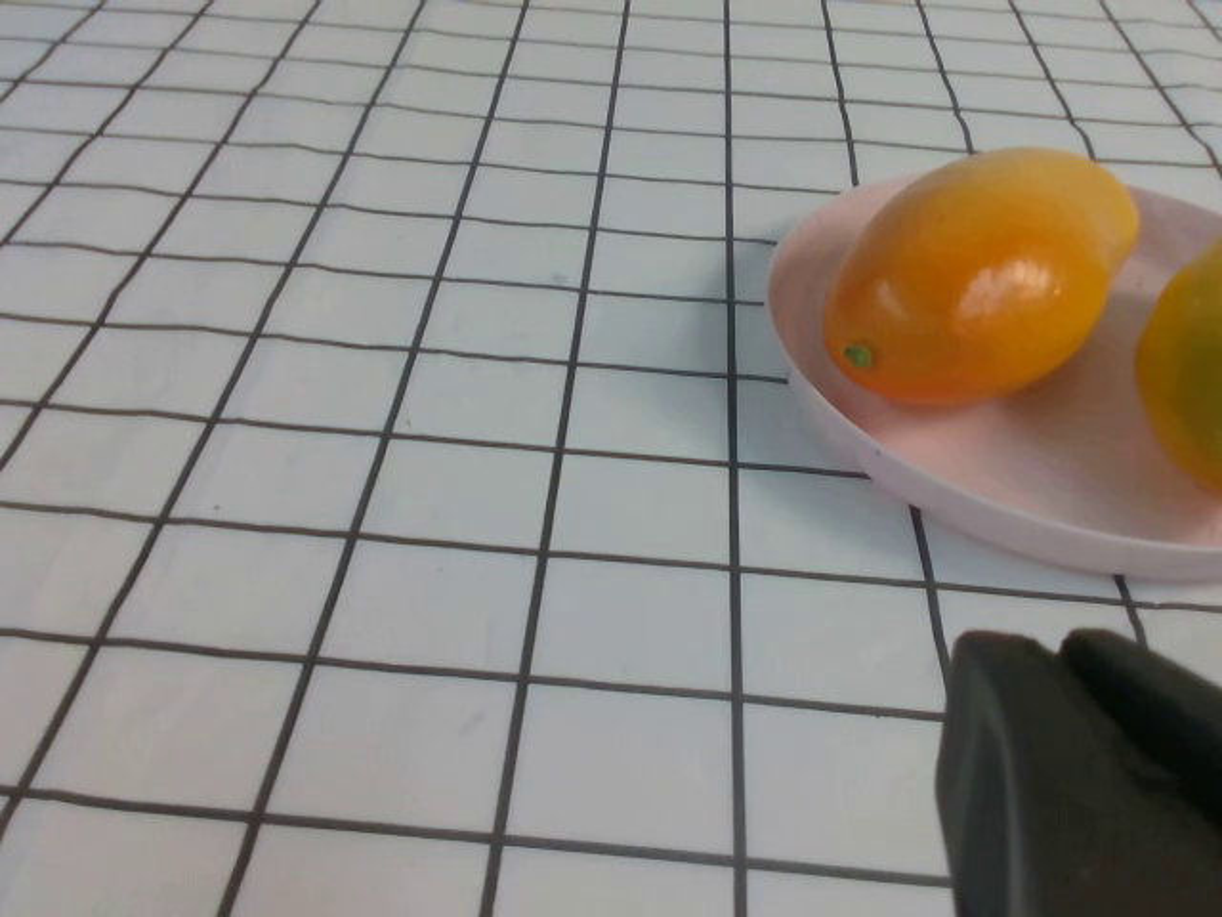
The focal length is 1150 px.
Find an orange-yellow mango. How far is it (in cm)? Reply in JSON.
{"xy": [984, 277], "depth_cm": 29.4}
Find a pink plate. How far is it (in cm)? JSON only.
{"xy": [993, 505], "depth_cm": 27.8}
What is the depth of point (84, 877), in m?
0.226
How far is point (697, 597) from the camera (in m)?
0.282
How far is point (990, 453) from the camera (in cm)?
32.1
